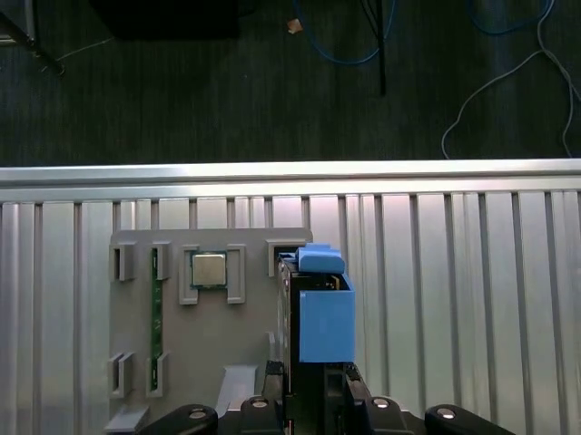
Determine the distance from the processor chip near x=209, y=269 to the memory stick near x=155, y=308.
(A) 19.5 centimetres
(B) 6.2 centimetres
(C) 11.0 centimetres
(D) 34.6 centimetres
B
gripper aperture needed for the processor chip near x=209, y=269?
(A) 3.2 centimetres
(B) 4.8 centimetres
A
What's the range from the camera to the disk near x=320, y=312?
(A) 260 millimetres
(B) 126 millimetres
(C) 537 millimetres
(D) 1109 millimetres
B
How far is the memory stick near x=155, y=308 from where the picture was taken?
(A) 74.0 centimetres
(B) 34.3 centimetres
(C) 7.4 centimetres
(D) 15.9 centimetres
B
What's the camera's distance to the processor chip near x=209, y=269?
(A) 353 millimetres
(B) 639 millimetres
A
